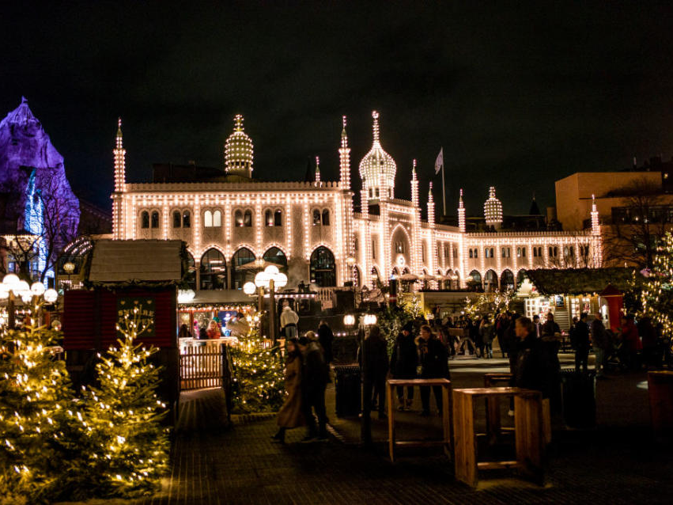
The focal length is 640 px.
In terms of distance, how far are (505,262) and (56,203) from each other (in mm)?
42181

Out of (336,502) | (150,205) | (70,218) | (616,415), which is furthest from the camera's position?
(70,218)

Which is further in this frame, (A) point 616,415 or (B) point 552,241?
(B) point 552,241

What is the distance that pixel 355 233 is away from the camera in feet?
164

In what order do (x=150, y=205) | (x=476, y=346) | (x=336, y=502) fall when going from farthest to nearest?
(x=150, y=205) → (x=476, y=346) → (x=336, y=502)

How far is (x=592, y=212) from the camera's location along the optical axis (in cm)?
6428

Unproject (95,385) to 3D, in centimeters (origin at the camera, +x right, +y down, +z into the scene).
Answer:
(-391, 216, 1046)

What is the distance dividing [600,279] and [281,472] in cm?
2250

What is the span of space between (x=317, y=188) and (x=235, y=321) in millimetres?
23994

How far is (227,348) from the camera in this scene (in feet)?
45.2

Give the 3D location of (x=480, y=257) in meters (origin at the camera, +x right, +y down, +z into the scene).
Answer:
(14.54, 0.52, 65.07)

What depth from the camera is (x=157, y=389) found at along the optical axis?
38.9 ft

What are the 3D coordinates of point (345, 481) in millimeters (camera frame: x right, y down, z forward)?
(114, 2738, 7707)

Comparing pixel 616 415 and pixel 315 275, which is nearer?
pixel 616 415

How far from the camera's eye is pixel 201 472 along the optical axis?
27.5 feet

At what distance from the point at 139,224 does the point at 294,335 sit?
24.2 metres

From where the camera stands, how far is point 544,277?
91.8 feet

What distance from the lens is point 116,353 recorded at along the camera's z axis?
25.3 ft

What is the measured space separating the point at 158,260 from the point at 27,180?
173 ft

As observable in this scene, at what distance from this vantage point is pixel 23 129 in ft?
196

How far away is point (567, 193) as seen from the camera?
236 feet

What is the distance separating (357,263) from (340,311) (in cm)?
1530

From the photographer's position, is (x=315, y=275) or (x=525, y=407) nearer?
(x=525, y=407)
